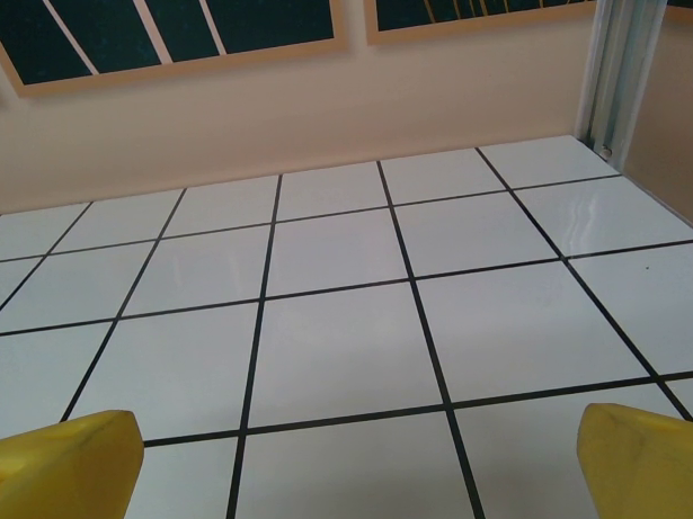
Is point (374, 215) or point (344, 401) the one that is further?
point (374, 215)

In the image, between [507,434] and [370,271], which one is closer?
[507,434]

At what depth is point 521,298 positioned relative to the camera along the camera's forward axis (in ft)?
0.869

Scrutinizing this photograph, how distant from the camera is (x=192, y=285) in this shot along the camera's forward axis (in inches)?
12.52

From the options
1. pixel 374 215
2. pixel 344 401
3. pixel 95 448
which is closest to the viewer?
pixel 95 448

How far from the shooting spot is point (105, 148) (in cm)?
47.4

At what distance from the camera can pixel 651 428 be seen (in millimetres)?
75

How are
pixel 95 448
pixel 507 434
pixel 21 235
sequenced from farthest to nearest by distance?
pixel 21 235
pixel 507 434
pixel 95 448

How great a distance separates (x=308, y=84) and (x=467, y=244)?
24.7 cm

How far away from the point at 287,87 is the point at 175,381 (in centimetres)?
32.0

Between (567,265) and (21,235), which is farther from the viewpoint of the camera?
(21,235)

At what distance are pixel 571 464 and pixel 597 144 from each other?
39.6cm

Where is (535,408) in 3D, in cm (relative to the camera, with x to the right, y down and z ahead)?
(8.8, 6.9, 20.4)

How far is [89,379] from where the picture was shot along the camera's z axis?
25.4 cm

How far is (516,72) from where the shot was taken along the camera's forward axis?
455 mm

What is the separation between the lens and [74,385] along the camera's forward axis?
0.252m

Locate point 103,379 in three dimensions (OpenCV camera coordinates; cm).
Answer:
(-14.0, 6.9, 25.3)

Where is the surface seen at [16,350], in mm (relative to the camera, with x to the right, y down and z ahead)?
(-213, 59, 283)

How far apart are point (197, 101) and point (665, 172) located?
45.6cm

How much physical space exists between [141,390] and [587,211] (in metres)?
0.326

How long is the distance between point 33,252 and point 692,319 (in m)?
0.486

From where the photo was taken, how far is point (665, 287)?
257 millimetres

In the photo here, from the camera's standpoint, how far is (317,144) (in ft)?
1.593
